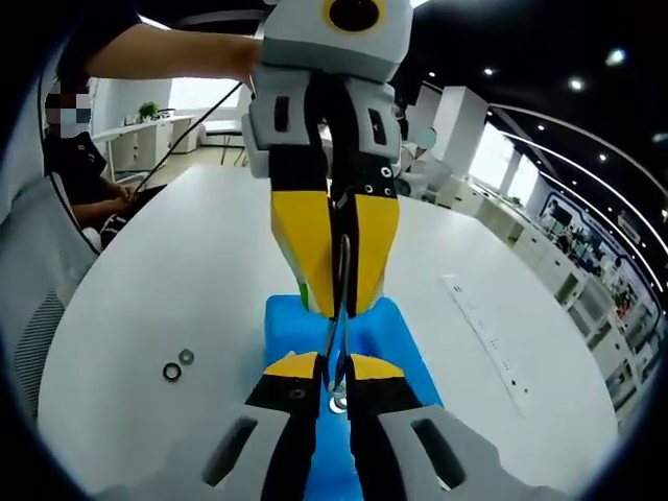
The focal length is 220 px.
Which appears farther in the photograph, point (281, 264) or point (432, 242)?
point (432, 242)

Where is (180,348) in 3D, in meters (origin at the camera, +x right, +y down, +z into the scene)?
(-0.144, 0.086, 0.154)

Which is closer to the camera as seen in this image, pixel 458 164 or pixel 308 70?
pixel 308 70

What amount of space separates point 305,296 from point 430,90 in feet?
16.761

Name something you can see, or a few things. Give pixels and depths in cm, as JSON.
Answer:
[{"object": "flat power strip", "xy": [485, 334], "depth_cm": 27.3}, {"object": "container", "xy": [397, 334], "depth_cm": 19.2}]

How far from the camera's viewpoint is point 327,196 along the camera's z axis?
0.081 m

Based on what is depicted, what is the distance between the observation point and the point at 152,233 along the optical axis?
0.261 meters

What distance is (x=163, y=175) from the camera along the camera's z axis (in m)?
2.122

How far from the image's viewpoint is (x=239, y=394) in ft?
0.470

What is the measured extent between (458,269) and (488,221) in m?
2.806

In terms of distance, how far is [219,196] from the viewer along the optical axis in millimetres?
410

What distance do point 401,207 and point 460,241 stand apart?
212 millimetres

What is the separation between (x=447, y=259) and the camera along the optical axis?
44.5cm

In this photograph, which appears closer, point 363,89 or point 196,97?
point 363,89

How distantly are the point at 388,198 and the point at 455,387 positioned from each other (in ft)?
0.759

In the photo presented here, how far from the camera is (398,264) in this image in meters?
0.373

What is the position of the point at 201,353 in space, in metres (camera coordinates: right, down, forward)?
(-0.122, 0.089, 0.160)

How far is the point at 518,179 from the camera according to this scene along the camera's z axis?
4.024 metres
